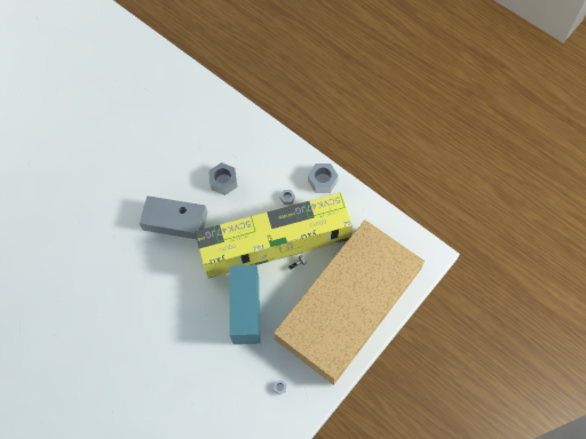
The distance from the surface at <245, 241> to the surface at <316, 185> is 14.3 cm.
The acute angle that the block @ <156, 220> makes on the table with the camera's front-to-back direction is 77°.
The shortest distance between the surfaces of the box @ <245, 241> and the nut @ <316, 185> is 2.6 cm.
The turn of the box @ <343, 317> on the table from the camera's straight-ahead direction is 41°.
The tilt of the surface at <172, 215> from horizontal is 1°.
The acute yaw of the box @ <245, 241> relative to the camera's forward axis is 77°.
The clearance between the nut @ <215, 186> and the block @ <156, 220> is 3.4 cm.
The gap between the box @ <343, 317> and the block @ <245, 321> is 1.9 cm.
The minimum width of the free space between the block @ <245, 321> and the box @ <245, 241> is 0.9 cm.
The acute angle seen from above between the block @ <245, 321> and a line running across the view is 88°.
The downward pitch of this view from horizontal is 67°.
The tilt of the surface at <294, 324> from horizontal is 0°.
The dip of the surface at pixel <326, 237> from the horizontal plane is 89°.
